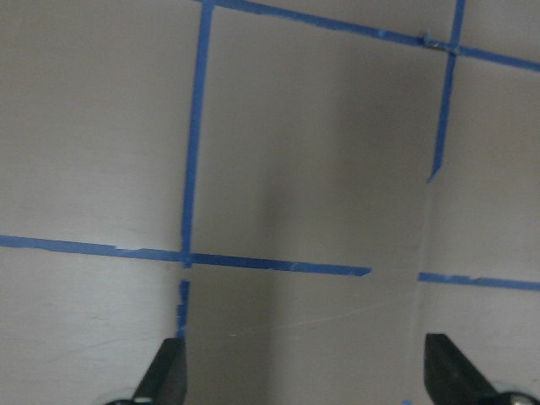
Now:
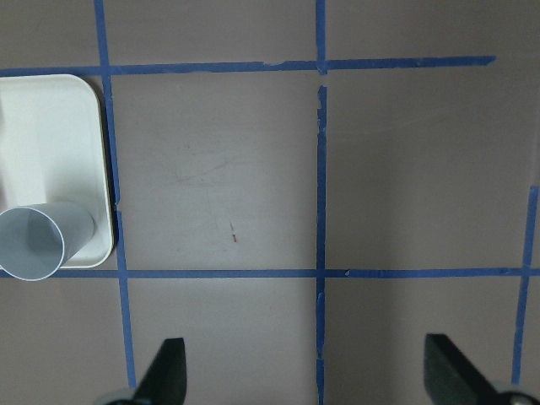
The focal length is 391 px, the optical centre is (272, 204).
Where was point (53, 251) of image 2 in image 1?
out of view
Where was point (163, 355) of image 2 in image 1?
on the gripper
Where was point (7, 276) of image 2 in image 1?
out of view
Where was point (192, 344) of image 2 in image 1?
out of view
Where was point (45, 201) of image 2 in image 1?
out of view
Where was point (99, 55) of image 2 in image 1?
out of view
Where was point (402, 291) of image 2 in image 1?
out of view
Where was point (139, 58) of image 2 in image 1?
out of view
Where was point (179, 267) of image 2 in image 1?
out of view
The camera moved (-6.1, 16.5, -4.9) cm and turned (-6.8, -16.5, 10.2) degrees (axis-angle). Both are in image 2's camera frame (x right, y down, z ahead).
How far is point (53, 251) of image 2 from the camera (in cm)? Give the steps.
Same point in image 1: out of view, so can't triangulate
Depth ≈ 44.2 cm
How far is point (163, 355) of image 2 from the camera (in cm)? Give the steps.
Same point in image 1: it moves with the camera, so can't triangulate
Depth ≈ 13.0 cm
